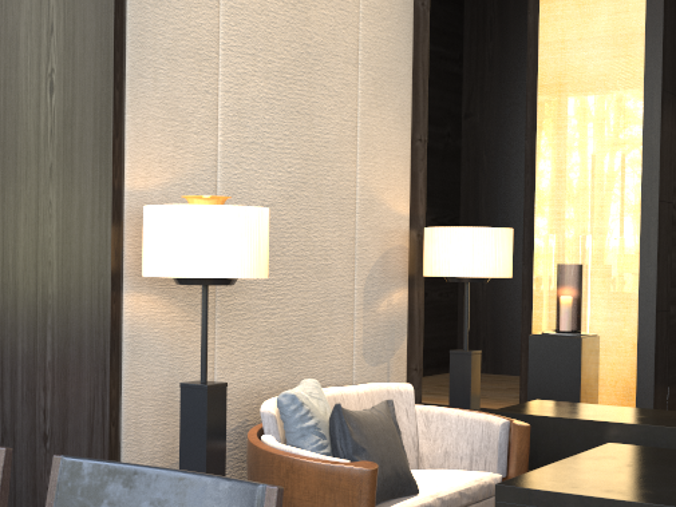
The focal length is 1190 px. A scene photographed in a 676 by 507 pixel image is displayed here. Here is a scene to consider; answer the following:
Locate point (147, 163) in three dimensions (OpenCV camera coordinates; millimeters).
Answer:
(-603, -284, 3738)

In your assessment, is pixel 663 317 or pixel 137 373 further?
pixel 663 317

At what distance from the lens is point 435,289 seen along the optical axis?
12.6 m

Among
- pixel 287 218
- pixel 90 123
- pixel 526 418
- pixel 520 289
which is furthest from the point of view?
pixel 520 289

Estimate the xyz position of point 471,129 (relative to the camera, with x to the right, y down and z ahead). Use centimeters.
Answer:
(144, -134, 1299)

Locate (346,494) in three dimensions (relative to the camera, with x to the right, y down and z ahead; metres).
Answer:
(0.02, 0.73, 3.56)

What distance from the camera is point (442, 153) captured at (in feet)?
41.5

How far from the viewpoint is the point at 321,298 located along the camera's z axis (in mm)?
4656

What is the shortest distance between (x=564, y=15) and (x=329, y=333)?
216 inches

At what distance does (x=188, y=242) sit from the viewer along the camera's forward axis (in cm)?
333

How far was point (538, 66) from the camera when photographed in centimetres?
952

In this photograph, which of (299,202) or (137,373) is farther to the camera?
(299,202)

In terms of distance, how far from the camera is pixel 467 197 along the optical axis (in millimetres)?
13005

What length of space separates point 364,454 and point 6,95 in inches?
64.8

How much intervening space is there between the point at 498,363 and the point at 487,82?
3015 millimetres

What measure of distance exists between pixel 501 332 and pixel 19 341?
31.0ft

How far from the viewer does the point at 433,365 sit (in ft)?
41.1

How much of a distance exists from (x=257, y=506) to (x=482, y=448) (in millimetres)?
3076

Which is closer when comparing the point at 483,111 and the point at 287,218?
the point at 287,218

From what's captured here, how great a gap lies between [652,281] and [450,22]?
15.5 ft

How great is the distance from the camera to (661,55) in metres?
9.09

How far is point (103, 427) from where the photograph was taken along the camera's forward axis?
11.7 ft

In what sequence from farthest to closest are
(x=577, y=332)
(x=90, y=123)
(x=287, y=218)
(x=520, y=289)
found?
(x=520, y=289) > (x=577, y=332) > (x=287, y=218) > (x=90, y=123)
